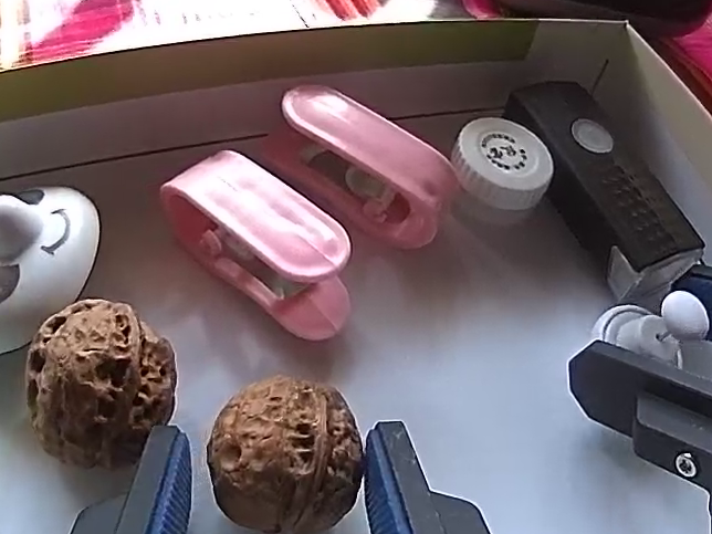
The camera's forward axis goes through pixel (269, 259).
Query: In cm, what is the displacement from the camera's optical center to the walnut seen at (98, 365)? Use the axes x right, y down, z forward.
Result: (-3.1, 1.7, 11.7)
